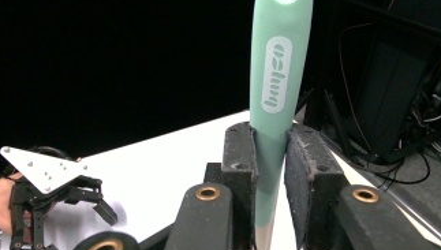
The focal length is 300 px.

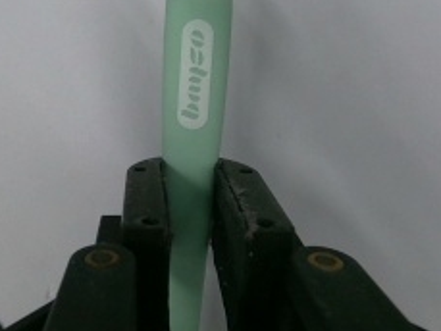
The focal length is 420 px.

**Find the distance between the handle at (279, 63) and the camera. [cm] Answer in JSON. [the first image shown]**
{"estimate_cm": 8}

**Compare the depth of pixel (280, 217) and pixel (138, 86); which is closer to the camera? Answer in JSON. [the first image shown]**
{"estimate": "pixel (280, 217)"}

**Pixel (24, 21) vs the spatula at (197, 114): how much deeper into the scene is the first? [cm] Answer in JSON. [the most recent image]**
{"estimate_cm": 4}

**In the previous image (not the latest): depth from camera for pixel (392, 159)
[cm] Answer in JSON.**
{"estimate_cm": 138}

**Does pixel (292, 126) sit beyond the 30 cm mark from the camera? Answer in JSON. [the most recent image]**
{"estimate": false}

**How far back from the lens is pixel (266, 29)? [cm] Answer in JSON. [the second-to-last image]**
{"estimate_cm": 8}

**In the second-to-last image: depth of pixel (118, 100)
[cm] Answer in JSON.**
{"estimate_cm": 83}

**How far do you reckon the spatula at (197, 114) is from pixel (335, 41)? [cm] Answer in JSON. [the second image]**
{"estimate_cm": 8}

